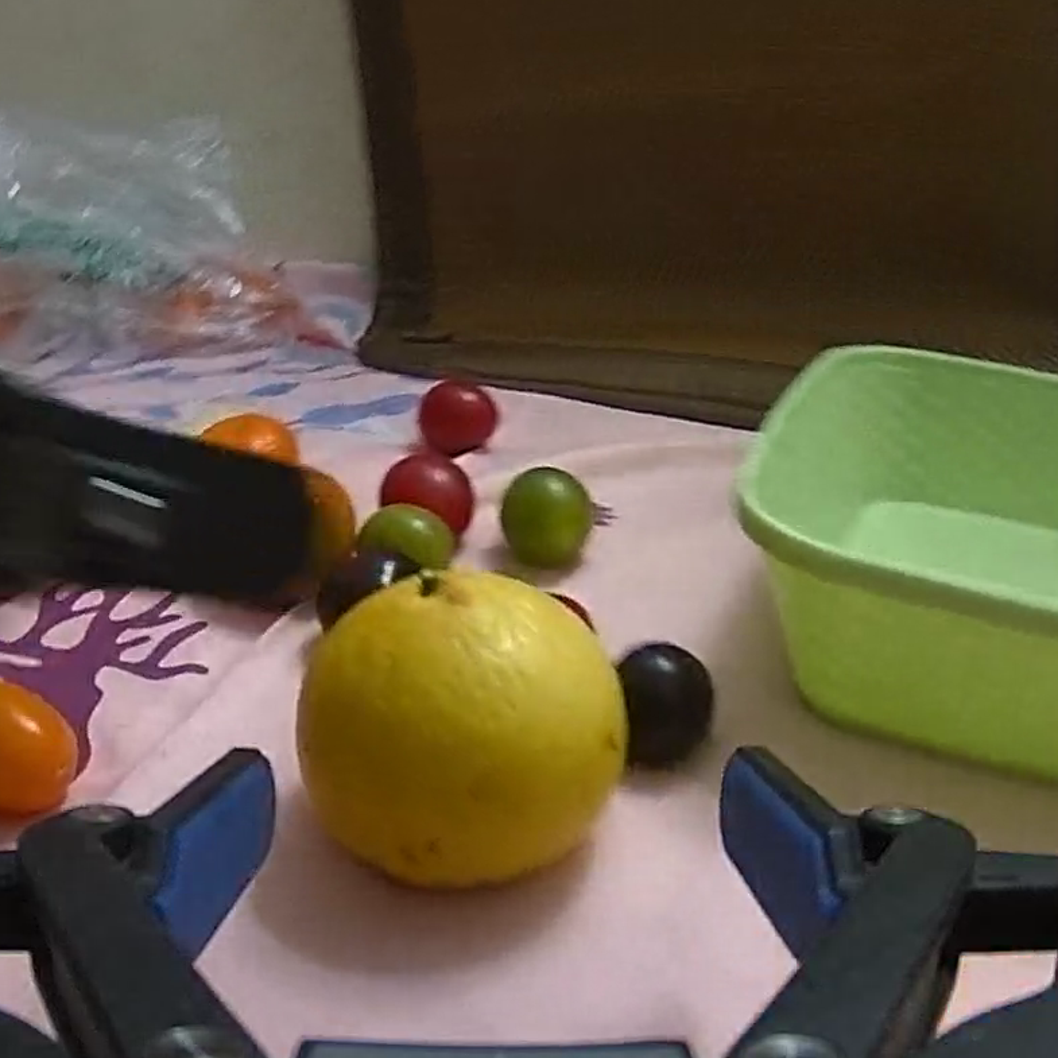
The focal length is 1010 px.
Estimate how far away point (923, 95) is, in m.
0.390
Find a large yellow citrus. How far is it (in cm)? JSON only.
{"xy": [460, 708], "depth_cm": 17.0}
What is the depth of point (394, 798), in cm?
17.3
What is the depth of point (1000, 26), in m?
0.362
